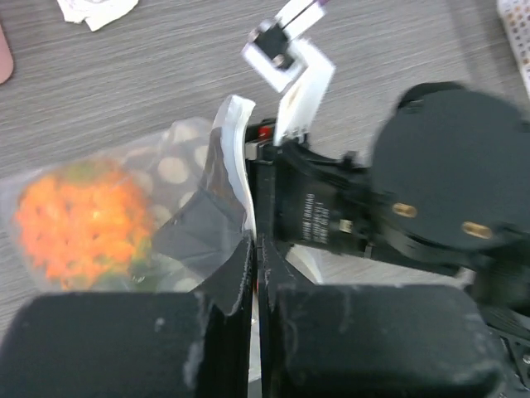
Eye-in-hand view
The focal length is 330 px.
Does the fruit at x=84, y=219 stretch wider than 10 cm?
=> yep
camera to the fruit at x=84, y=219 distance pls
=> 33.6 cm
